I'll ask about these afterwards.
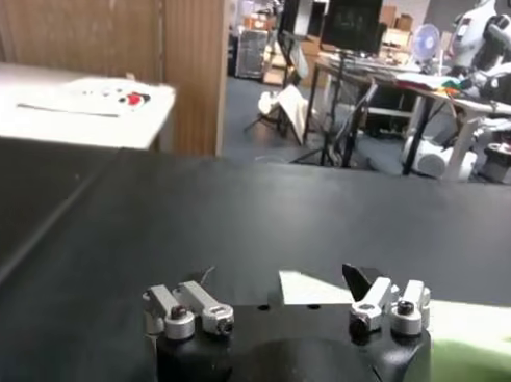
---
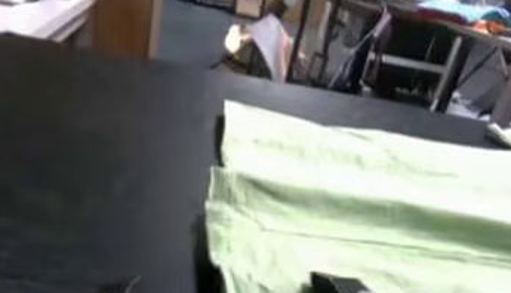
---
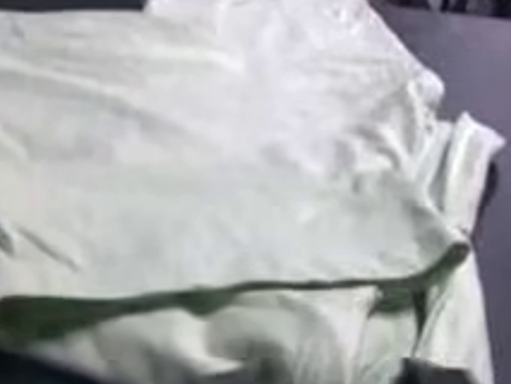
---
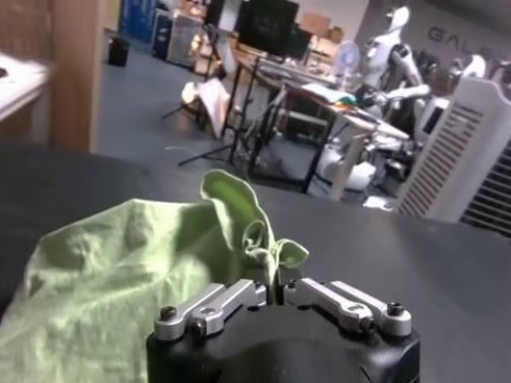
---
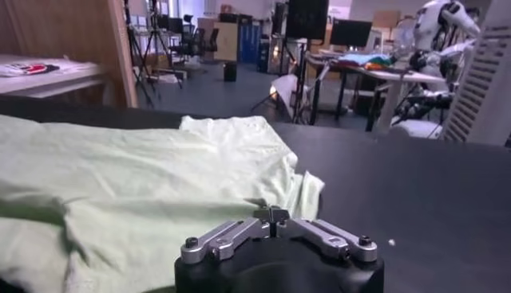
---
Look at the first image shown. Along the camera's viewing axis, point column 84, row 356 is 22 cm out.
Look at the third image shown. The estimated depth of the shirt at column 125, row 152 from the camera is 37 cm.
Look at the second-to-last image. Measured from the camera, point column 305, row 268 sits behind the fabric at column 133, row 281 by 20 cm.
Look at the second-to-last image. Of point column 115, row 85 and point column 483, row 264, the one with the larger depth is point column 115, row 85.
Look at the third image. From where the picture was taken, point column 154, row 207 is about 31 cm away.
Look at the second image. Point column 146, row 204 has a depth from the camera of 29 cm.
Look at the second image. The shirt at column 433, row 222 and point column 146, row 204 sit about 18 cm from each other.
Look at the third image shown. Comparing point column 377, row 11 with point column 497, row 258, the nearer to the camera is point column 497, row 258.
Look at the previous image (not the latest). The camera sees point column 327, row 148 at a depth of 314 cm.
